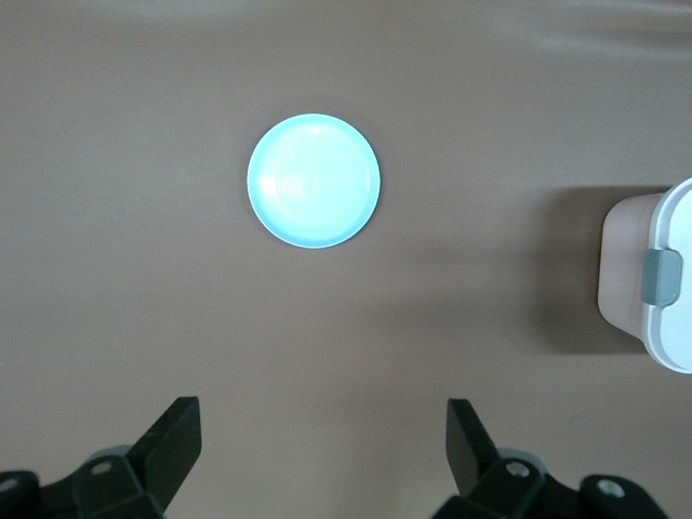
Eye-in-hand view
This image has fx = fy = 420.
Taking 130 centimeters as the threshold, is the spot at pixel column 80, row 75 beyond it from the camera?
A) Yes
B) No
B
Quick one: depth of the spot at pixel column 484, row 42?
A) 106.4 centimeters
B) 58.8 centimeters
B
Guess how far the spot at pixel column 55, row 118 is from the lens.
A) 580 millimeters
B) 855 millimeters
A
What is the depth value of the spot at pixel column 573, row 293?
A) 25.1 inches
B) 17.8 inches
A
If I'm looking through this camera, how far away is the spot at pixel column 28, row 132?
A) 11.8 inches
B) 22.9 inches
B
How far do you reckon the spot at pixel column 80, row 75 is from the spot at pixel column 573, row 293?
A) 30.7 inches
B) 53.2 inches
A
